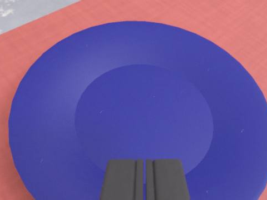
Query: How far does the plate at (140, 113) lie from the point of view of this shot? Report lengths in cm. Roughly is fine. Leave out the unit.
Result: 19
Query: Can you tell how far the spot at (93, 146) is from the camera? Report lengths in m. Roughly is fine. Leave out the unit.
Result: 0.18
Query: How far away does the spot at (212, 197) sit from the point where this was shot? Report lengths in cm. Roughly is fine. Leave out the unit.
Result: 16
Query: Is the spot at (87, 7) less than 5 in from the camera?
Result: No.
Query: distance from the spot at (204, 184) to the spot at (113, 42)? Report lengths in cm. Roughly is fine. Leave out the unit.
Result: 13
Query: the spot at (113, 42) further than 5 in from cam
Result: Yes.
